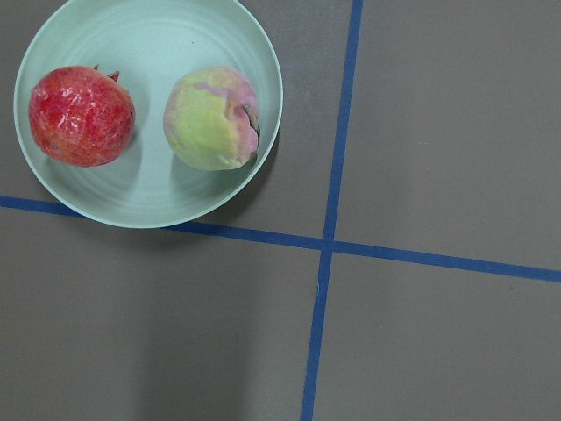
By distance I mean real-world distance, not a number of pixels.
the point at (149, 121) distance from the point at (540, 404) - 42 cm
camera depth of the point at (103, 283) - 35 cm
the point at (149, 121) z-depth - 37 cm
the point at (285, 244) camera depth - 36 cm
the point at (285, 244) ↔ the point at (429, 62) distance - 22 cm
